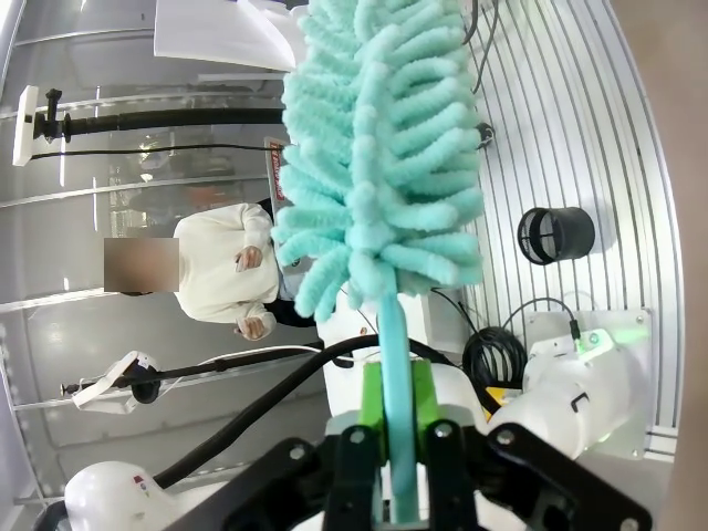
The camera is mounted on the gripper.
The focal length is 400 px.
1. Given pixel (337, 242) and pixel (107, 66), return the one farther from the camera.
pixel (107, 66)
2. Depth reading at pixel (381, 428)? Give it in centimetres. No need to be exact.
about 11 centimetres
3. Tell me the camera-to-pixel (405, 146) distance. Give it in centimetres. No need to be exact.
about 11 centimetres
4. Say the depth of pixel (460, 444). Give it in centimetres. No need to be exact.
about 9 centimetres
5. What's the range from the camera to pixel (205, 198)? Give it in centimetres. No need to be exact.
about 256 centimetres
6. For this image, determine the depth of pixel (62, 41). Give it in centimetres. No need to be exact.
about 222 centimetres
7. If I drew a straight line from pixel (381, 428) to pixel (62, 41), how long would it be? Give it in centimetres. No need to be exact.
about 364 centimetres
